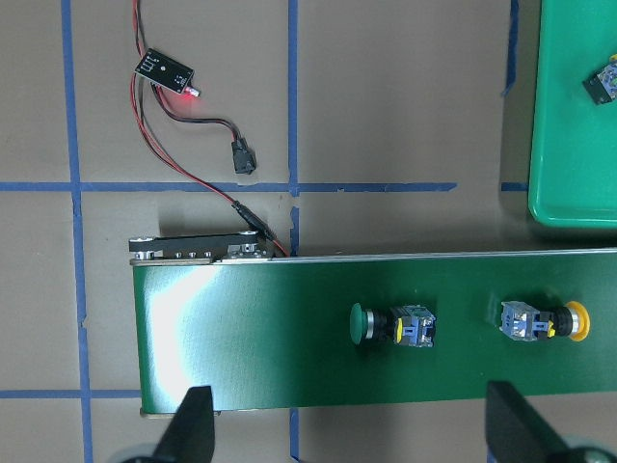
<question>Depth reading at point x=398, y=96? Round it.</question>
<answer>50 cm.</answer>
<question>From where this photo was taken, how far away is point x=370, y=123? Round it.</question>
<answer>50 cm.</answer>
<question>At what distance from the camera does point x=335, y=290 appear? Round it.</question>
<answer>44 cm.</answer>
